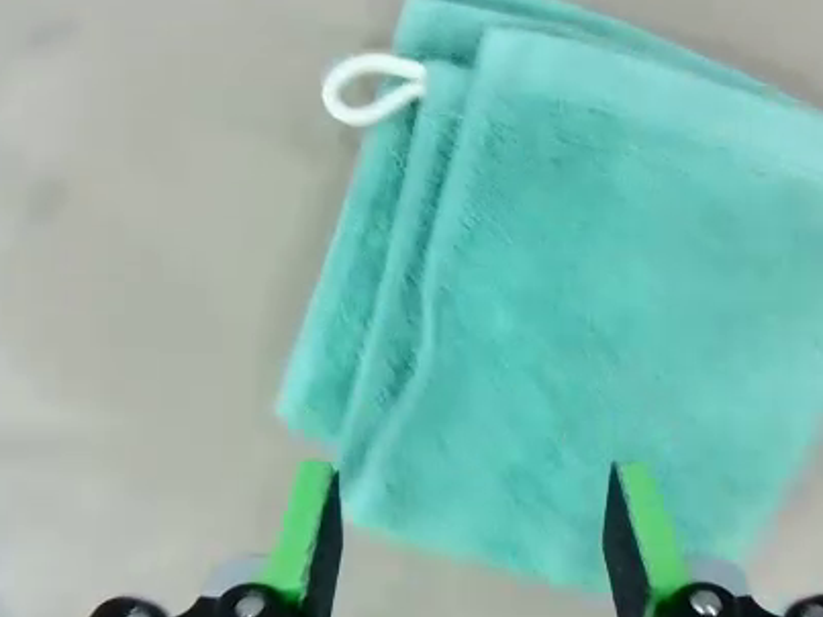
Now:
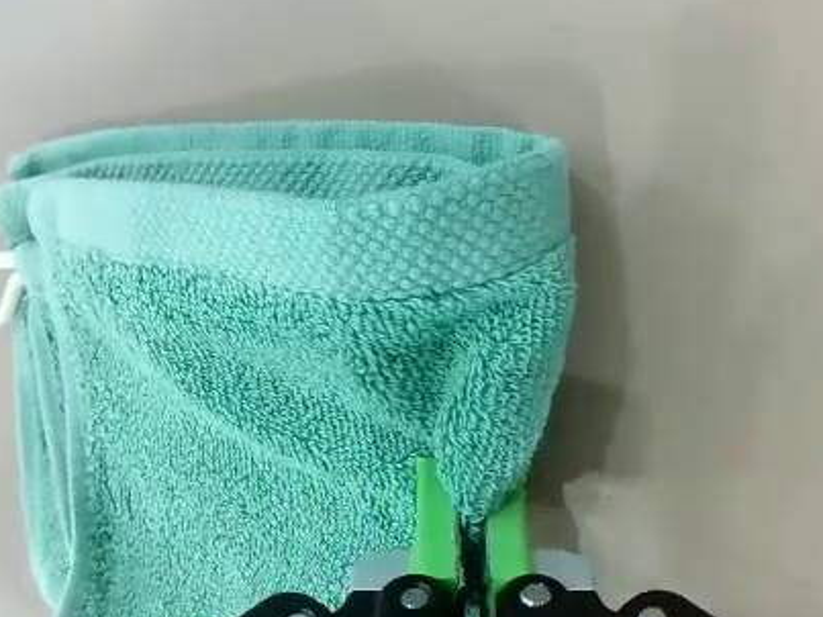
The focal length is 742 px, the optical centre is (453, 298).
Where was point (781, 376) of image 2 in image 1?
out of view
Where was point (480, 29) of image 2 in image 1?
out of view
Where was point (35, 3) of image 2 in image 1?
out of view
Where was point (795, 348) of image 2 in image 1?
out of view
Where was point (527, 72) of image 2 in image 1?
out of view
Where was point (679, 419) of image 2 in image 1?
out of view
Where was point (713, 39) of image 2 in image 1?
out of view
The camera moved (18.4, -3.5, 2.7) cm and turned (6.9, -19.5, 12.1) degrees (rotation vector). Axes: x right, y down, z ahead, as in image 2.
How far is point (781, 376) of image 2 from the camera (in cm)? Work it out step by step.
Same point in image 1: out of view, so can't triangulate
Depth by eye ≈ 14.0 cm
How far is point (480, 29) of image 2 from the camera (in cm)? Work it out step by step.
Same point in image 1: out of view, so can't triangulate
Depth by eye ≈ 15.0 cm
